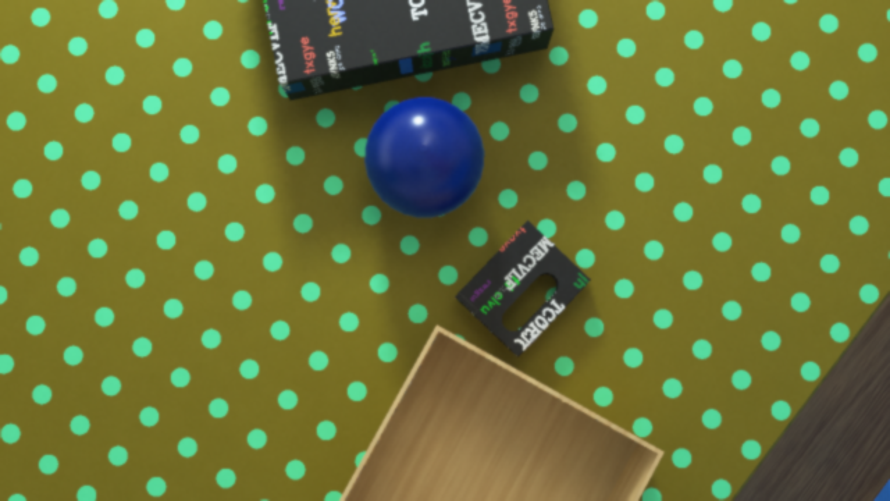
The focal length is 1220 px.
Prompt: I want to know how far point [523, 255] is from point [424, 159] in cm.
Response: 8.9

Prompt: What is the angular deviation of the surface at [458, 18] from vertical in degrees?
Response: 90

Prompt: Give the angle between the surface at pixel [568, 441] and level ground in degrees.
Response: 0

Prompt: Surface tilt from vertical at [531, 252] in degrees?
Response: 90

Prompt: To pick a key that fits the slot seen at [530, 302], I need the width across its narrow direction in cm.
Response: 1.3

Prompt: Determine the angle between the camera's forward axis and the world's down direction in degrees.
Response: 5

